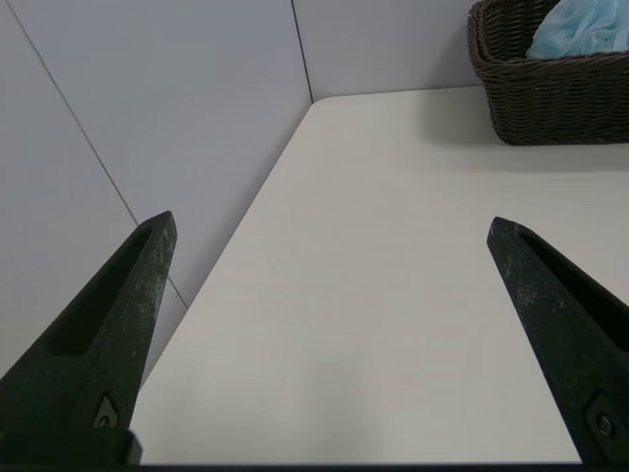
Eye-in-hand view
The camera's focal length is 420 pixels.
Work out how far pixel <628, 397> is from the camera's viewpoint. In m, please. About 0.071 m
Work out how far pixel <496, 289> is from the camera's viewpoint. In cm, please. About 31.7 cm
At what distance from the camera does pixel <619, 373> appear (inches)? About 2.8 in
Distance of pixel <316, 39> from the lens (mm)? About 593 mm
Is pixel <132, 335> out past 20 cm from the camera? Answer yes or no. No
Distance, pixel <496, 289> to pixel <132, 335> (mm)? About 289 mm
